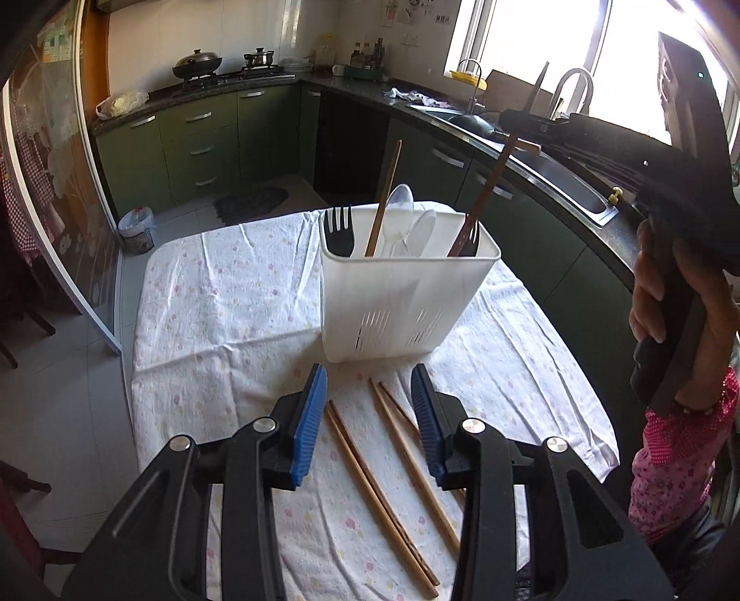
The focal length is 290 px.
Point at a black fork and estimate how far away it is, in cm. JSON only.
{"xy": [340, 238], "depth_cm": 23.4}
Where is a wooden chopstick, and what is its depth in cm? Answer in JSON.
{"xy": [448, 533], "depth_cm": 20.0}
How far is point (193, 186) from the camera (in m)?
1.43
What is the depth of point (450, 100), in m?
1.17
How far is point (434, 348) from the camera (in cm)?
32.2
